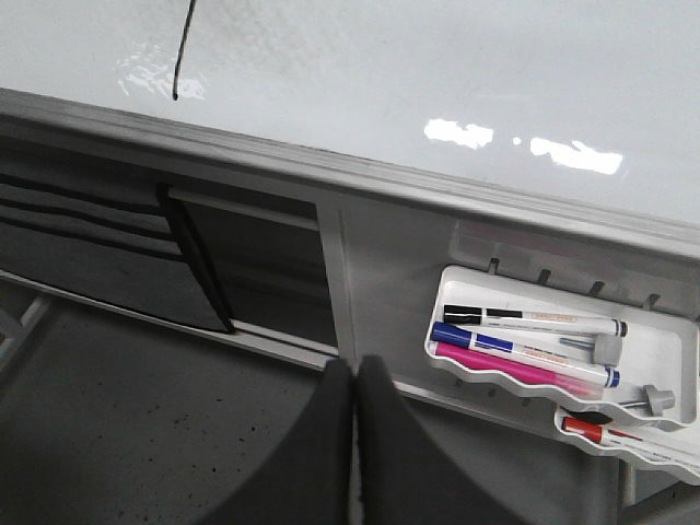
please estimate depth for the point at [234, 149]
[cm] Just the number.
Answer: 35.1
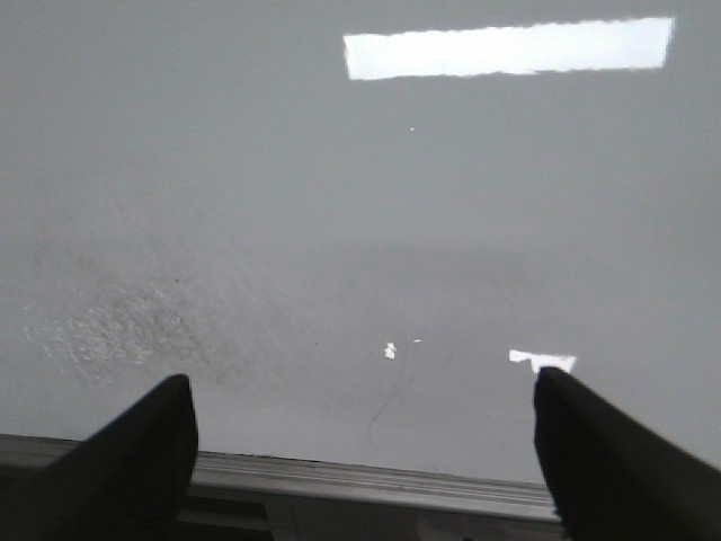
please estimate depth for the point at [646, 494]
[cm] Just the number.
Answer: 7.1
